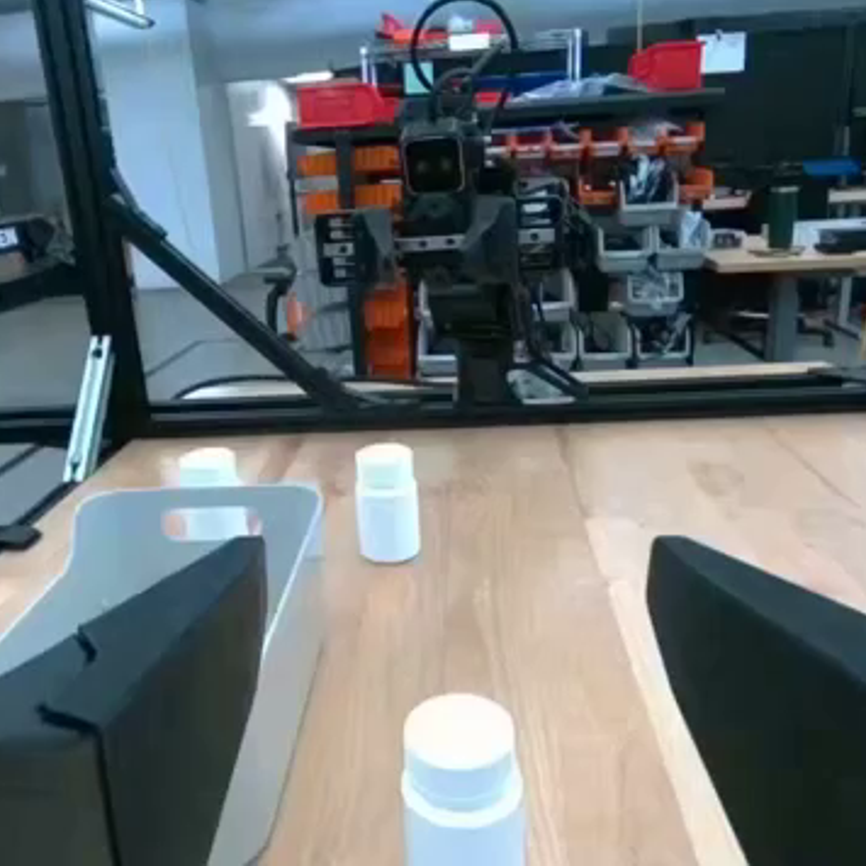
1. is the cap at (x=458, y=733) thinner than 3 inches across
Write 1 for yes and 0 for no.
1
